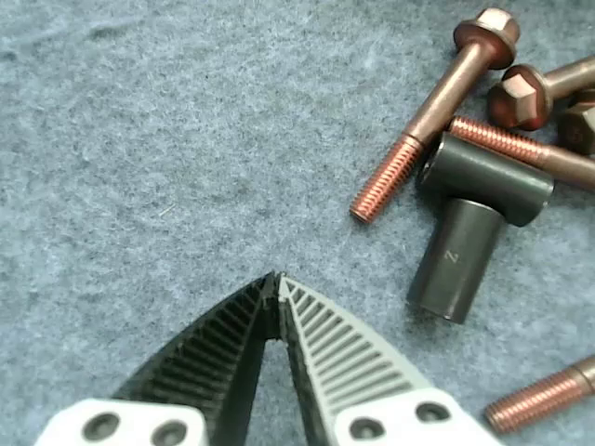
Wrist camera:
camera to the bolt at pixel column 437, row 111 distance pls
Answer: 12.9 cm
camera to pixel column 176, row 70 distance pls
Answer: 14.4 cm
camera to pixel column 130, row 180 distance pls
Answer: 14.2 cm
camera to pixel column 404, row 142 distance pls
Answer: 13.0 cm
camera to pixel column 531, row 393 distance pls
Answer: 12.5 cm
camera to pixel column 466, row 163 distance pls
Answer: 12.2 cm
